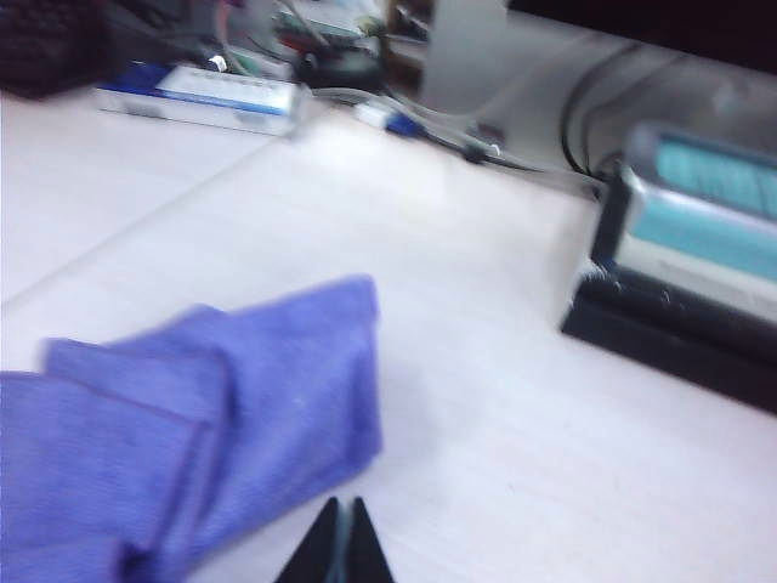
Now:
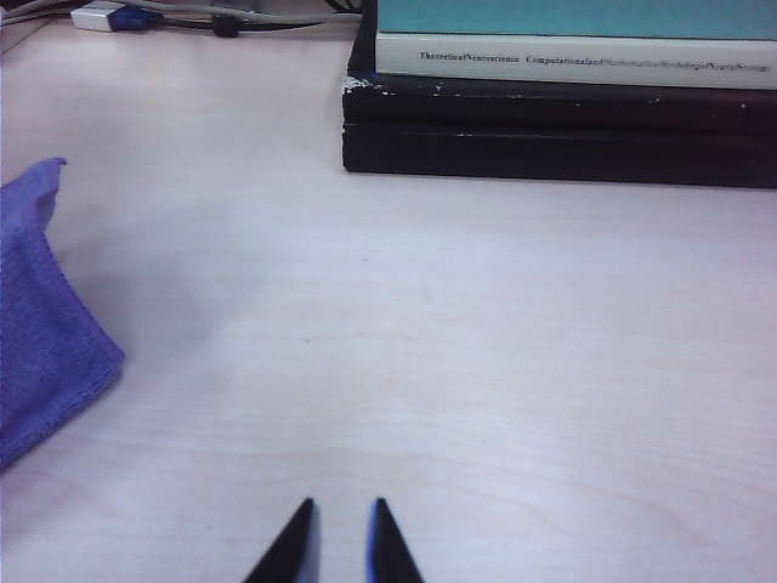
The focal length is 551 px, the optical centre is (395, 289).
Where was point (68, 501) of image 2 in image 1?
hidden
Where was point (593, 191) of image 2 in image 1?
out of view
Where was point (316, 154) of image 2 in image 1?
[534, 305]
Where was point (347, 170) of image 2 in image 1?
[561, 331]
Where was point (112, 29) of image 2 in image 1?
[382, 128]
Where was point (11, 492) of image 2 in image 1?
[287, 532]
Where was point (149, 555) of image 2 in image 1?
out of view
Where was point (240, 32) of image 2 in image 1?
[483, 161]
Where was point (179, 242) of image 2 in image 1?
[419, 354]
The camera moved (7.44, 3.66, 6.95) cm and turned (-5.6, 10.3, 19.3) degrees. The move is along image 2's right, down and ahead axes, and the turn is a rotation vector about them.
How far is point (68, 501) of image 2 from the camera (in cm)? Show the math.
Match in image 1: hidden, so can't triangulate
Depth ~ 19.3 cm
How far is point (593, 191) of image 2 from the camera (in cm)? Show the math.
Match in image 1: out of view, so can't triangulate
Depth ~ 33.7 cm
